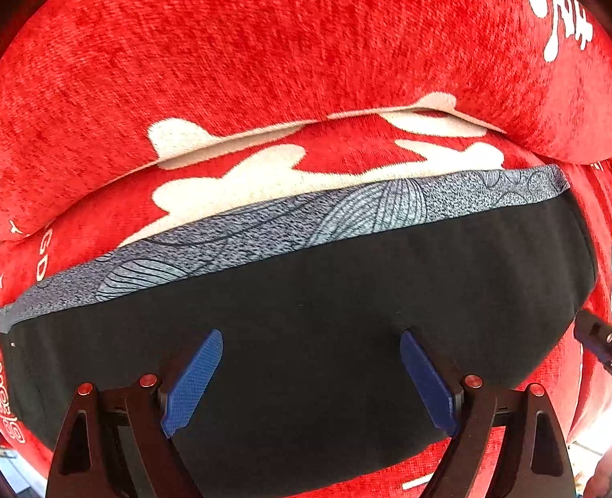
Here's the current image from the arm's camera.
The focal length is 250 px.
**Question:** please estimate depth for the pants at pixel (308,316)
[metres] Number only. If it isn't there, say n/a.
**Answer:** 0.138

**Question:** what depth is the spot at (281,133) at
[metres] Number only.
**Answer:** 0.134

